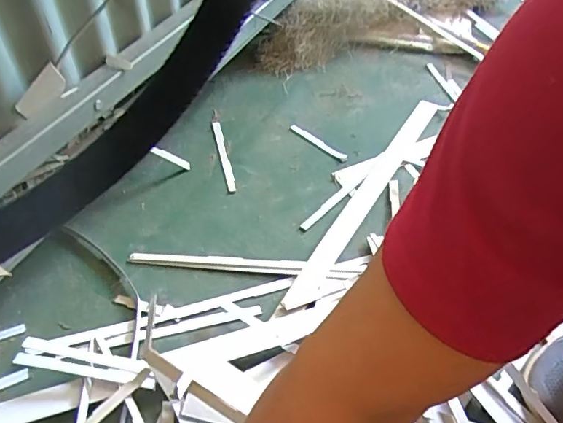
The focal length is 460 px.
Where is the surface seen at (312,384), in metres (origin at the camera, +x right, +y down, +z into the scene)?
(0.018, 0.098, 0.265)

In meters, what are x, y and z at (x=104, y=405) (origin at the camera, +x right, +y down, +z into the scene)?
(-0.170, 0.185, 0.434)

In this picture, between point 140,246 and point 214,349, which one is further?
point 140,246

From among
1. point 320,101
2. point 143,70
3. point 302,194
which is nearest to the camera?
point 143,70

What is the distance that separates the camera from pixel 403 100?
81.3 centimetres

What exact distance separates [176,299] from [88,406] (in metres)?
0.15

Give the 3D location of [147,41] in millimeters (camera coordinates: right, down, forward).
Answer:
(-157, -199, 533)

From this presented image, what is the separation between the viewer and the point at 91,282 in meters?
0.56

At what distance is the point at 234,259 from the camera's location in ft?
1.91

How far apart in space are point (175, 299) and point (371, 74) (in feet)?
1.82

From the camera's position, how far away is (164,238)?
0.60 m

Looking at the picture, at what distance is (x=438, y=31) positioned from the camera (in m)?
0.93

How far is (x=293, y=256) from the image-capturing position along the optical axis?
23.06 inches

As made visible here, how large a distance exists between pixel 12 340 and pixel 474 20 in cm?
98.4

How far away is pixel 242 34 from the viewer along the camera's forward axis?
703mm

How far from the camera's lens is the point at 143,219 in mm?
620

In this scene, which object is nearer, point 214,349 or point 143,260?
point 214,349

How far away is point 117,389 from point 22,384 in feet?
0.38

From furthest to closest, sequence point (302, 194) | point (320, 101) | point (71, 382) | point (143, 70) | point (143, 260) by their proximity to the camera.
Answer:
point (320, 101), point (302, 194), point (143, 260), point (143, 70), point (71, 382)

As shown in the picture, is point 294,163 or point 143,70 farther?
point 294,163

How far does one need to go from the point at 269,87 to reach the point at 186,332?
1.632 feet

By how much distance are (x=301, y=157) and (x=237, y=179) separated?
4.27 inches

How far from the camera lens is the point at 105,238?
23.82 inches
